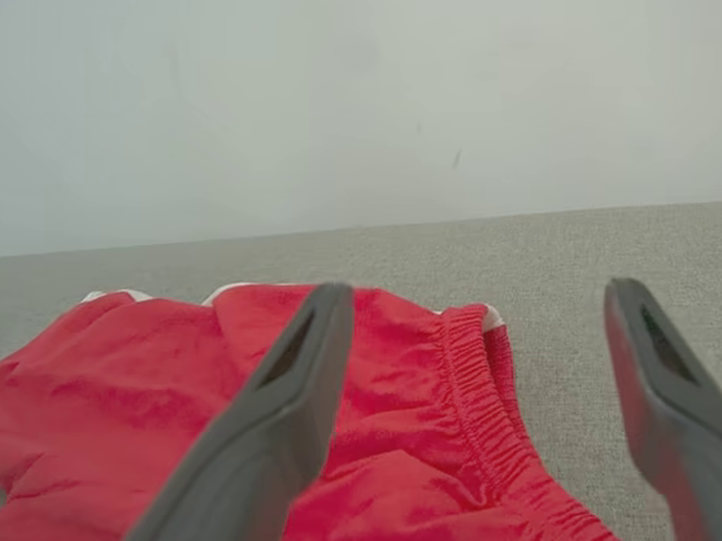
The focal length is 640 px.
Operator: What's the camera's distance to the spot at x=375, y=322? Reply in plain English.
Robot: The photo places the spot at x=375, y=322 at a depth of 284 mm.
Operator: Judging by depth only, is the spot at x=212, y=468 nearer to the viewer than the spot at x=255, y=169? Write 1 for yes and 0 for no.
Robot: 1
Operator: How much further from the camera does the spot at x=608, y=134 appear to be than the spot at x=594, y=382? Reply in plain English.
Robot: Depth-wise, the spot at x=608, y=134 exceeds the spot at x=594, y=382 by 300 mm.
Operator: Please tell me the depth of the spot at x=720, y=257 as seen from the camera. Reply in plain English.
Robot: Along the camera's viewing axis, the spot at x=720, y=257 is 334 mm out.
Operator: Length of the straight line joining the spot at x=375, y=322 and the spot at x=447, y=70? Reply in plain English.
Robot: Taking depth into account, the spot at x=375, y=322 and the spot at x=447, y=70 are 383 mm apart.
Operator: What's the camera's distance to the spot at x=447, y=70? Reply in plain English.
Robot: From the look of it, the spot at x=447, y=70 is 594 mm from the camera.
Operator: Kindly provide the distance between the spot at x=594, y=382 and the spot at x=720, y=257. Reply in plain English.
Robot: The Euclidean distance from the spot at x=594, y=382 to the spot at x=720, y=257 measures 137 mm.
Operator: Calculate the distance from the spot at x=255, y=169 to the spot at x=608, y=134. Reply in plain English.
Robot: distance from the spot at x=255, y=169 to the spot at x=608, y=134 is roughly 369 mm
